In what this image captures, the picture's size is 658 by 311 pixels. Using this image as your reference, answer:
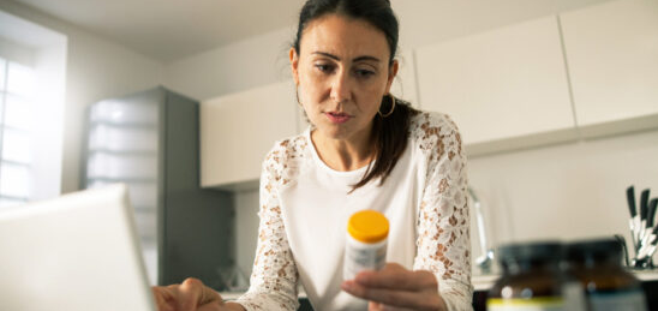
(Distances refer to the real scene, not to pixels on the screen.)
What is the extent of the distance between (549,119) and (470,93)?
1.26ft

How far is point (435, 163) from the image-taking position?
1059 mm

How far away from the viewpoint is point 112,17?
327 cm

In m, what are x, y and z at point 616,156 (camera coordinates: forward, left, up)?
(2.48, -1.38, -0.01)

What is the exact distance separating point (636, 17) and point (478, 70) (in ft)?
2.26

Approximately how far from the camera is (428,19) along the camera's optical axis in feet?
10.2

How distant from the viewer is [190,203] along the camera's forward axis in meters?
3.13

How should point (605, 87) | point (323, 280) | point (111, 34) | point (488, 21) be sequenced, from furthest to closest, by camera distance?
point (111, 34), point (488, 21), point (605, 87), point (323, 280)

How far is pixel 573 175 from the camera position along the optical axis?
2.54 metres

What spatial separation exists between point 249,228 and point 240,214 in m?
0.12

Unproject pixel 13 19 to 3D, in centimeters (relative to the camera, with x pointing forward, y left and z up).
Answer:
(301, 183, 79)

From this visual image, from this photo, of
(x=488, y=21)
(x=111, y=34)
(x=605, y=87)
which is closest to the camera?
(x=605, y=87)

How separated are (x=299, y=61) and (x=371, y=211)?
0.64 metres

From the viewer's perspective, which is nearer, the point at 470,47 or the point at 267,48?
the point at 470,47

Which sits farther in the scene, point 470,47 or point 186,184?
point 186,184

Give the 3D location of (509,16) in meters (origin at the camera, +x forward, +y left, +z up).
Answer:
(2.88, -1.01, 0.78)

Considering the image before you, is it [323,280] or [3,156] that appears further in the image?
[3,156]

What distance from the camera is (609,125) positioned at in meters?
2.30

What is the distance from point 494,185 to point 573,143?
0.43 metres

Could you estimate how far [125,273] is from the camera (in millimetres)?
539

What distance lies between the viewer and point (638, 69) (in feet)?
7.18

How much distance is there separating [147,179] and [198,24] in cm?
114

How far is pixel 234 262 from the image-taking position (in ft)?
11.2
